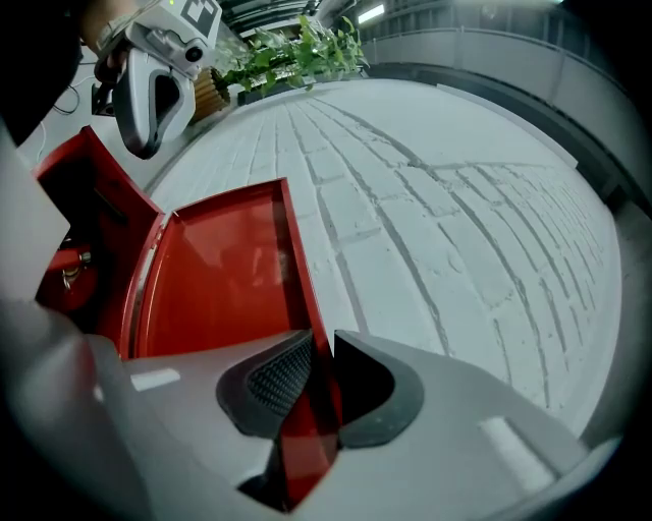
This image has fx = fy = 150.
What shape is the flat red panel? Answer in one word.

Rectangular

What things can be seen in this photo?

There is a red box-like object with an open panel, gray grippers, a green leafy plant and a white surface with dark lines.

For this image, is the point at (220, 270) less than 0.2 m away from the camera? Write 1 for yes and 0 for no.

1

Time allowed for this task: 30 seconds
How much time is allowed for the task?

The time allowed for the task is 30 seconds.

The spot at (388, 210): how much farther than the spot at (371, 255)? Answer in m.

~0.027 m

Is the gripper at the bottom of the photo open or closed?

Partly open

